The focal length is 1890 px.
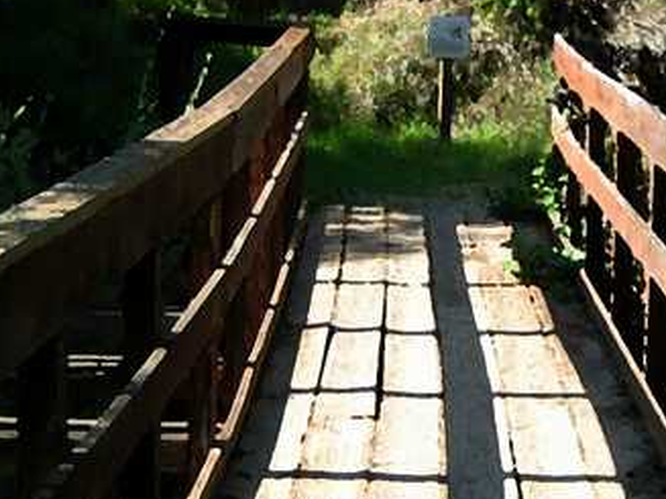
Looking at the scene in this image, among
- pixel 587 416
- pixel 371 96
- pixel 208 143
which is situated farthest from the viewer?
pixel 371 96

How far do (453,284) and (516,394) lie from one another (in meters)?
2.68

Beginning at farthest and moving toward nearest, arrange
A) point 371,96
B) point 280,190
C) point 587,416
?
point 371,96 > point 280,190 > point 587,416

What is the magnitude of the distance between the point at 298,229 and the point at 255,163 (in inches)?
125

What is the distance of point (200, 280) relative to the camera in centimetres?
576

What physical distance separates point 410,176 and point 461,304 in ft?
19.9

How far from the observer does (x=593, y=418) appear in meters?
6.47

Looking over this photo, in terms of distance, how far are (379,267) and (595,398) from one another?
3360mm

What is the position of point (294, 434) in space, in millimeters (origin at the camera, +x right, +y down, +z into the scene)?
(-123, 601, 6204)

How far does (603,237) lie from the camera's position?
875 centimetres

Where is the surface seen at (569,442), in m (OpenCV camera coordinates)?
(0.76, 0.63, 6.12)

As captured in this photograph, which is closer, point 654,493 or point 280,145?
point 654,493

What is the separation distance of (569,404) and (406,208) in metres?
6.27

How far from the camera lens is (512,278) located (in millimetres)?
9577

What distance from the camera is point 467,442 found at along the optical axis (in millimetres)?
6128

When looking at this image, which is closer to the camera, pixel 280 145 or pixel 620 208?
pixel 620 208

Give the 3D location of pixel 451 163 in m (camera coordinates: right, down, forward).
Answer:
(0.98, -0.71, 15.70)

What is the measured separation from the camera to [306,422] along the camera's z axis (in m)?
6.39

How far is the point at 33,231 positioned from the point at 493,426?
131 inches

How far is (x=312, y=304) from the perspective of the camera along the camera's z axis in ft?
28.8

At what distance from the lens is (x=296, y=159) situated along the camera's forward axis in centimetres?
1017

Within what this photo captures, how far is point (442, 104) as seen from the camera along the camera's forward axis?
17.2 metres

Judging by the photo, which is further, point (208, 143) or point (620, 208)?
point (620, 208)
